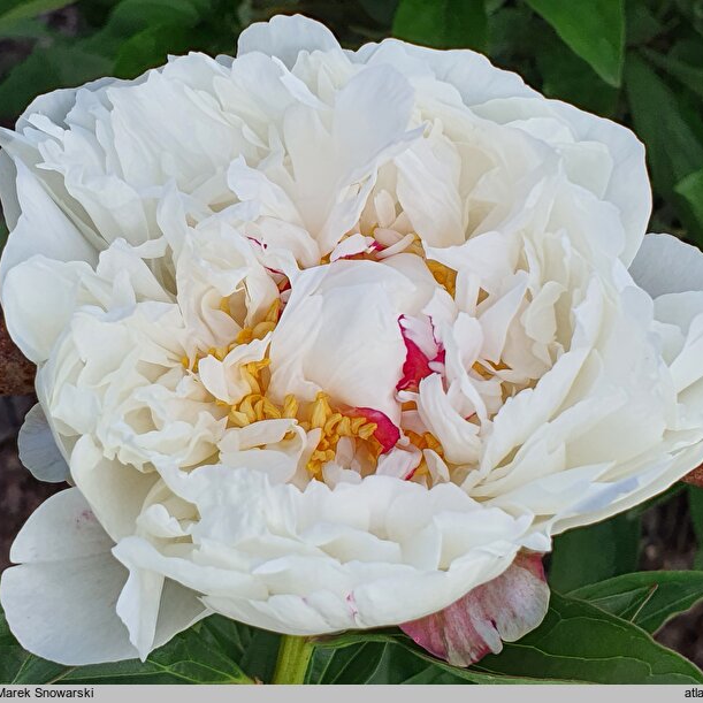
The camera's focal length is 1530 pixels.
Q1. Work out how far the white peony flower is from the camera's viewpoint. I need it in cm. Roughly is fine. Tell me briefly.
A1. Relative to the camera, the white peony flower sits at a depth of 31 centimeters.

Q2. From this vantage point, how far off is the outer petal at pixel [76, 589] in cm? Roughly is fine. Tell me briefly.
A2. From the lens, the outer petal at pixel [76, 589] is about 31 centimeters away.

